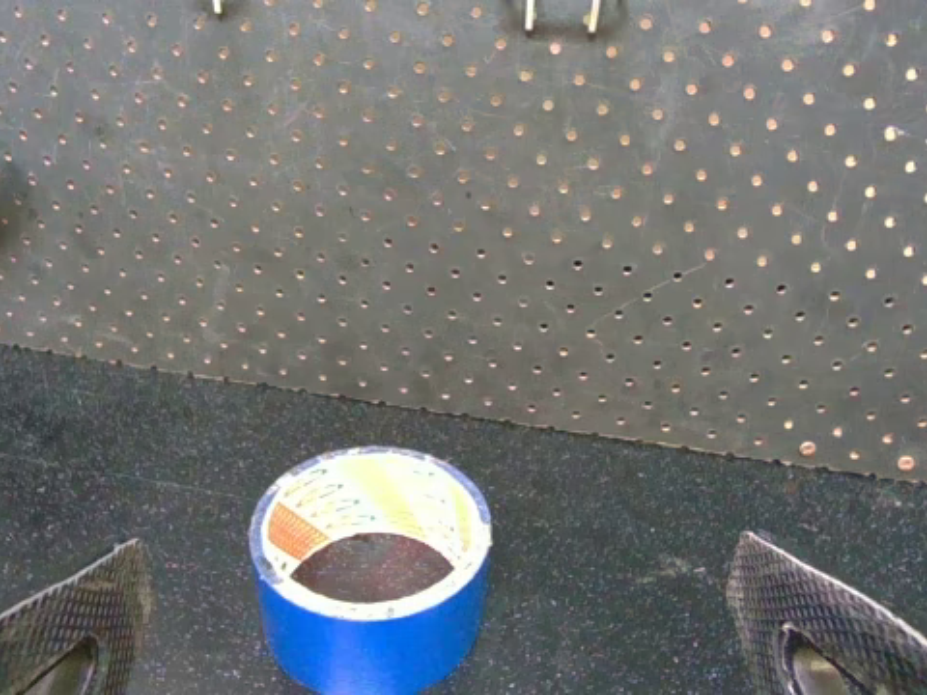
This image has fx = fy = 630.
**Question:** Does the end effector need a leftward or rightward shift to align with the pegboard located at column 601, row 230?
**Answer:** right

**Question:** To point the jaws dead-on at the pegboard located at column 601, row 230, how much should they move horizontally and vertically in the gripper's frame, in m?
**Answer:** right: 0.077 and down: 0.023

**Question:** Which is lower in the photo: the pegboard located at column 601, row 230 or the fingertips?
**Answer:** the fingertips

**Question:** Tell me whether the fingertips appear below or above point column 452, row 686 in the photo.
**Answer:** above

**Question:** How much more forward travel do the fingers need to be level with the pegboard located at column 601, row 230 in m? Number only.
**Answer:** 0.240

